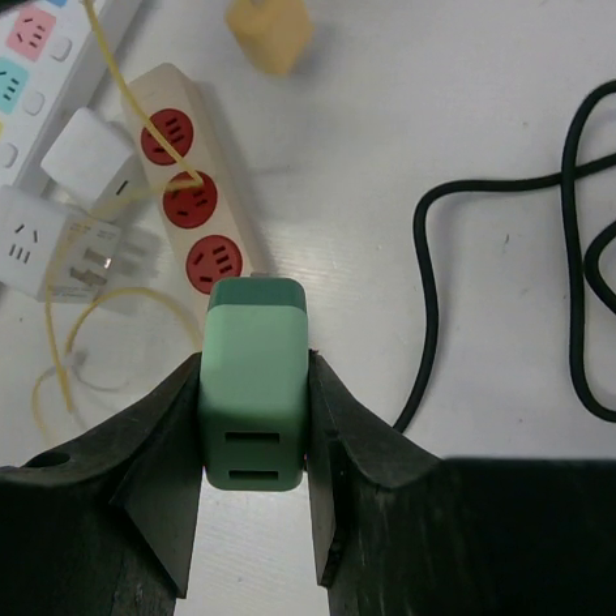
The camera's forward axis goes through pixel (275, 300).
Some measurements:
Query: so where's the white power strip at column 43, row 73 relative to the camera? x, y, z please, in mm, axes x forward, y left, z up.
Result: (358, 163, 159)
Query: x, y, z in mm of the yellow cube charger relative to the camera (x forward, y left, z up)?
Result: (281, 2, 150)
